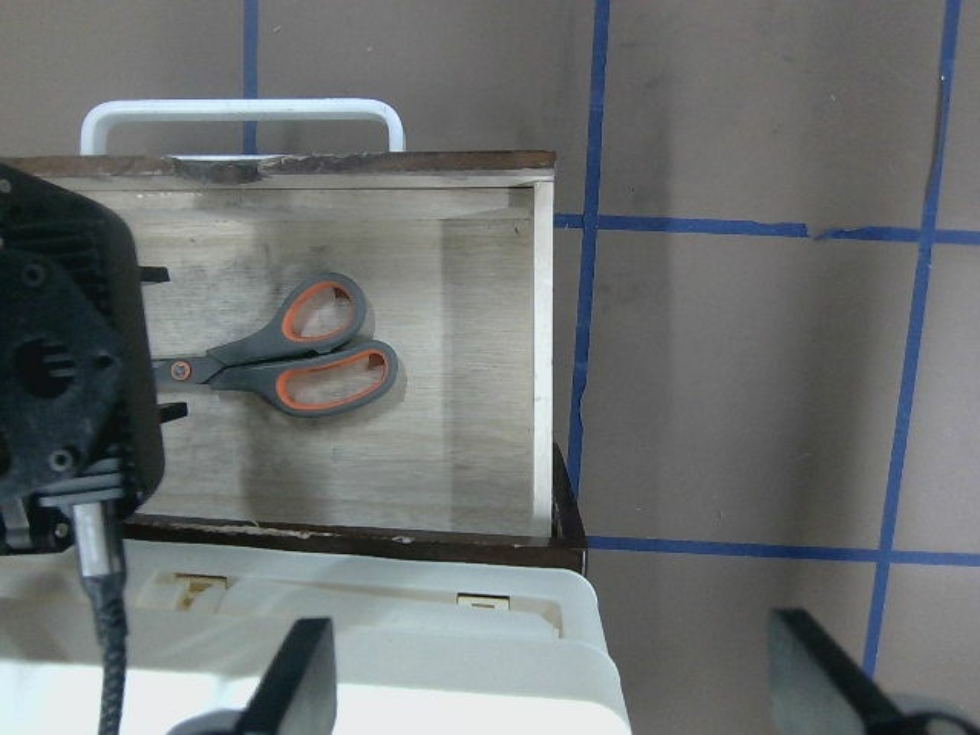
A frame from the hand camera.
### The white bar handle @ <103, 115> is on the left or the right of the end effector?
Left.

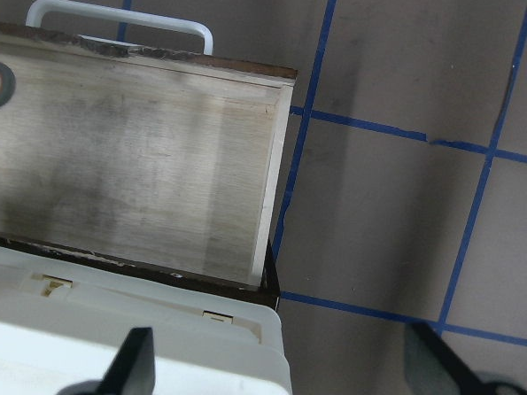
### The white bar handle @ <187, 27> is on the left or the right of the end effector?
Left.

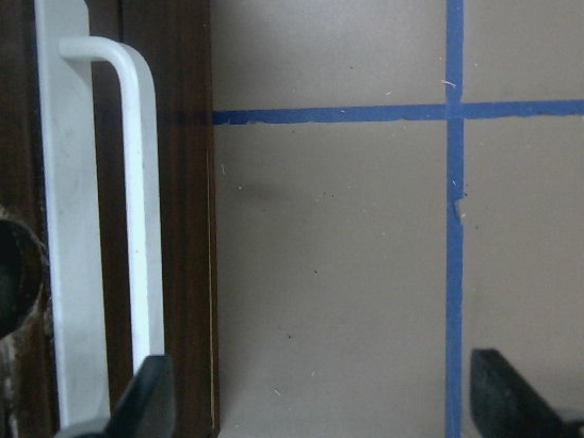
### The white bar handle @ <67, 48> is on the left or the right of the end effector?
Left.

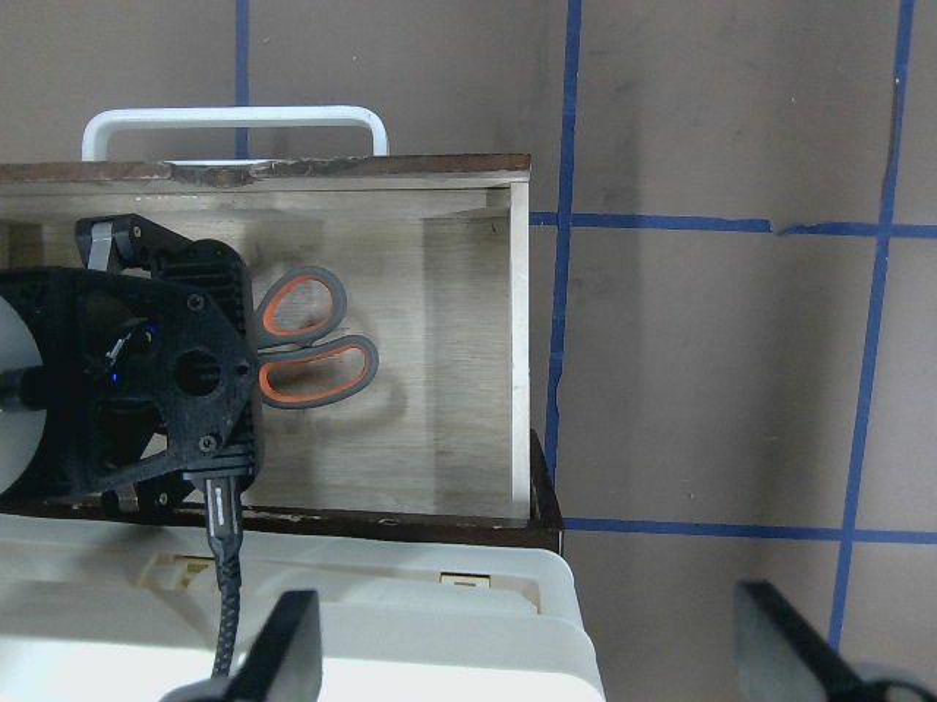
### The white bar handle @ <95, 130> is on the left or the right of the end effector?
Left.

